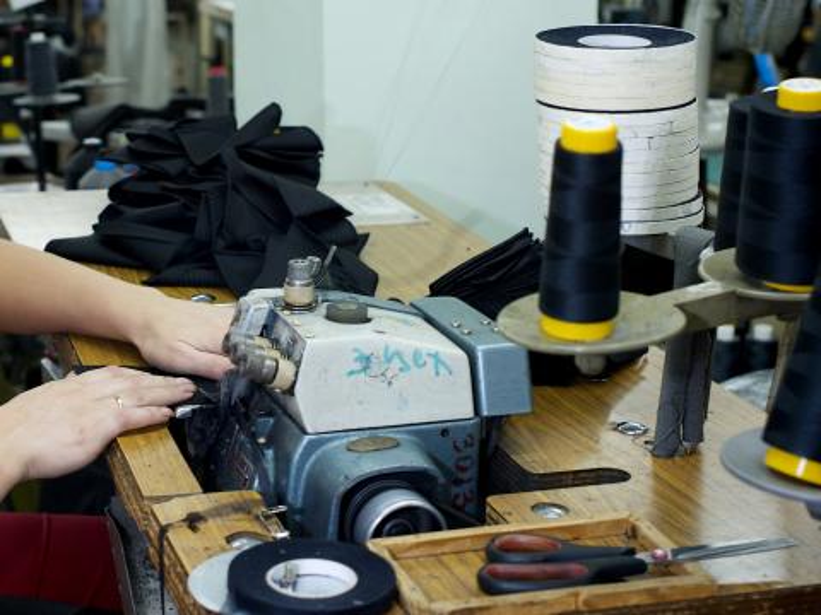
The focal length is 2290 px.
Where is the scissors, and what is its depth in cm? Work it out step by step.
Location: (589, 561)
Edges: (479, 571), (794, 544)
Span in pixels = √((794 - 479)² + (571 - 544)²) = 316 px
True span ≈ 24.5 cm
Distance from the camera = focal length · true span / span in pixels = 2290 · 24.5 / 316 = 177.5 cm
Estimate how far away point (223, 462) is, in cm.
214.5
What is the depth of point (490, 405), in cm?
198.8
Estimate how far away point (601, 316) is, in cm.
167.3
